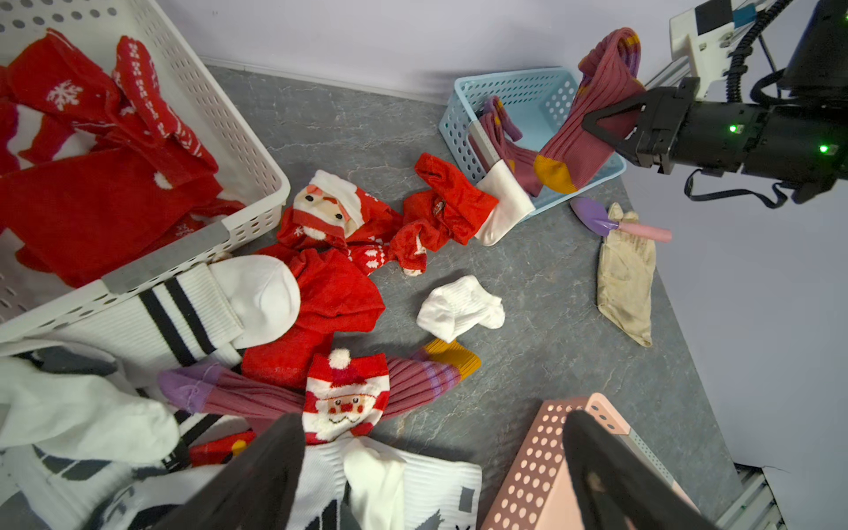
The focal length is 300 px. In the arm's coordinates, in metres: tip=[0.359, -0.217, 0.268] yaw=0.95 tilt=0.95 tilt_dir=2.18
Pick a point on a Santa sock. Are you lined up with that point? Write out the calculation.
Santa sock: pixel (346, 383)
Going straight down, the gripper lands at: (332, 409)
Gap right in the picture: about 0.012 m
Gap up in the picture: about 0.021 m
Picture right, in the arm's axes = (cos(yaw), sin(yaw)) = (cos(0.95), sin(0.95)) = (0.582, 0.813)
Picture up, in the arm's axes = (-sin(yaw), cos(yaw)) = (-0.813, 0.582)
Move = gap right * picture right + gap up * picture up = 0.012 * (0.582, 0.813) + 0.021 * (-0.813, 0.582) = (-0.010, 0.022) m
Goal = tip + move = (0.359, -0.217) + (-0.010, 0.022) = (0.349, -0.195) m
Distance to move = sqrt((-0.010)^2 + 0.022^2) = 0.024 m
Lined up (within 0.02 m)? 0.024 >= 0.02, so no
